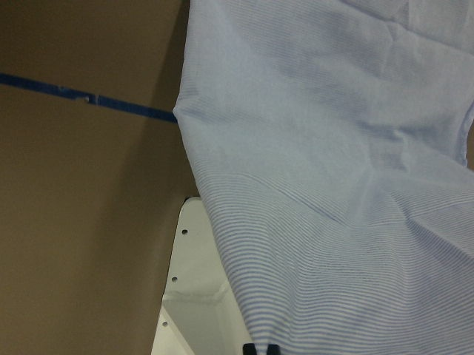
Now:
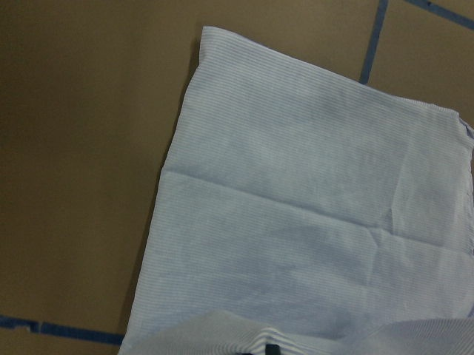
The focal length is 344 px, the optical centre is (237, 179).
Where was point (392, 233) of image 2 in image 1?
[407, 28]
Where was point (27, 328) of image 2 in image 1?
[87, 99]
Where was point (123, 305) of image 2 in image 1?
[167, 83]
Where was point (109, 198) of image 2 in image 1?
out of view
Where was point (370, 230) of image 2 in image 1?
[387, 23]
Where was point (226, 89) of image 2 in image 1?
out of view
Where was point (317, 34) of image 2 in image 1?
out of view
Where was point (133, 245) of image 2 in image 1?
[174, 26]
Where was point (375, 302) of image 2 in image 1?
[388, 93]
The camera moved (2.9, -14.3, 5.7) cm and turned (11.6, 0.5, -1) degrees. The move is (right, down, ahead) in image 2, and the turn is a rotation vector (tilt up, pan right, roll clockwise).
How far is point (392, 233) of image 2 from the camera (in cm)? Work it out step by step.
Match in image 1: (407, 28)
Lens distortion: small
With the camera's turn undone = (407, 28) rotated by (-11.6, -0.5, 1) degrees = (395, 108)
Parallax in y = 108 − 233 = -125 px
Pixels from centre = 108 − 179 = -71 px
Depth = (focal length × move down − pixels from centre × move ahead) / parallax = (344 × (-14.3) − (-71) × 5.7) / (-125) = (-4919.2 − (-404.7)) / (-125) = -4514.5 / (-125) = 36.1 cm
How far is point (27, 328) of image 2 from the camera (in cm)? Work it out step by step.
Match in image 1: (87, 99)
Lens distortion: small
With the camera's turn undone = (87, 99) rotated by (-11.6, -0.5, 1) degrees = (88, 167)
Parallax in y = 167 − 328 = -161 px
Pixels from centre = 167 − 179 = -12 px
Depth = (focal length × move down − pixels from centre × move ahead) / parallax = (344 × (-14.3) − (-12) × 5.7) / (-161) = (-4919.2 − (-68.4)) / (-161) = -4850.8 / (-161) = 30.1 cm
